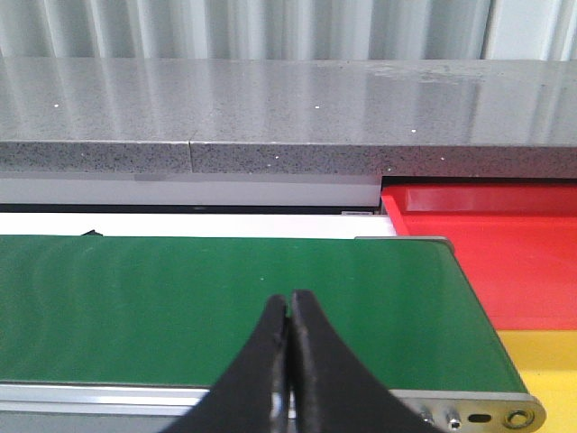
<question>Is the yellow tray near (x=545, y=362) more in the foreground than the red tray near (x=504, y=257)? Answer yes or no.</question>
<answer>yes</answer>
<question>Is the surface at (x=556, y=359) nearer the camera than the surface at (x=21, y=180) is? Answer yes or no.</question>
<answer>yes</answer>
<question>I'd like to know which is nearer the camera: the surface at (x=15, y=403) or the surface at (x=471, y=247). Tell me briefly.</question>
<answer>The surface at (x=15, y=403).</answer>
